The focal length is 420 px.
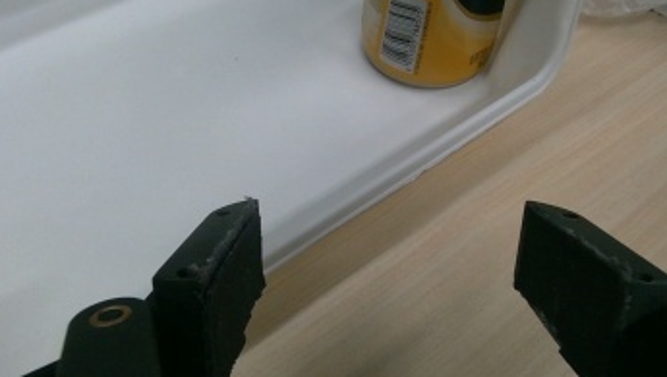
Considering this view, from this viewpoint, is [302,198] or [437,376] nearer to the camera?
[437,376]

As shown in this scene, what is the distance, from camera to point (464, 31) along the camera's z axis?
172mm

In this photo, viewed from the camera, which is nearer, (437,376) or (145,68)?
(437,376)

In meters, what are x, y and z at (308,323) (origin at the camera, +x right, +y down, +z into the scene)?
(-0.008, 0.046, 0.141)

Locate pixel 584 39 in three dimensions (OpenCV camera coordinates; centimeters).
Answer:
(12.6, -7.5, 20.6)

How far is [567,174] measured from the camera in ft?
0.545

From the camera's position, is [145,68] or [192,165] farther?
[145,68]

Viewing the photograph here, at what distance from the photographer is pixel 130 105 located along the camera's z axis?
7.69 inches

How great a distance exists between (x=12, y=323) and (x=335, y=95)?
149mm

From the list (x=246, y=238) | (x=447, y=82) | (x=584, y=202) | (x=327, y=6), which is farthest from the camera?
(x=327, y=6)

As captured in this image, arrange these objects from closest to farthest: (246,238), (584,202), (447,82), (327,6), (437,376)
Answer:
(246,238) → (437,376) → (584,202) → (447,82) → (327,6)

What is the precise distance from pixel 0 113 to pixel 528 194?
0.232m

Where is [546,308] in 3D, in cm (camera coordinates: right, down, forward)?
(4.5, 2.6, 8.6)

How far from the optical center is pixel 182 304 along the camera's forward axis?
0.219ft

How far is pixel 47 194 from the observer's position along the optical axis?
0.567 ft

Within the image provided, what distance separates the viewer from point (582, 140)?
0.573 feet

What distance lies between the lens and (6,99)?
0.657ft

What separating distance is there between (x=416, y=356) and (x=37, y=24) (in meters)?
0.242

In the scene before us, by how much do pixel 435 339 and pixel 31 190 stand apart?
6.58 inches

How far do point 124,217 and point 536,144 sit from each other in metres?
0.170

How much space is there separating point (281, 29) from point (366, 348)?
16.0 centimetres

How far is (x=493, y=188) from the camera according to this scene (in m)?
0.165

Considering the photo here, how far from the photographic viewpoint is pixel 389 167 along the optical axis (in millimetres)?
169
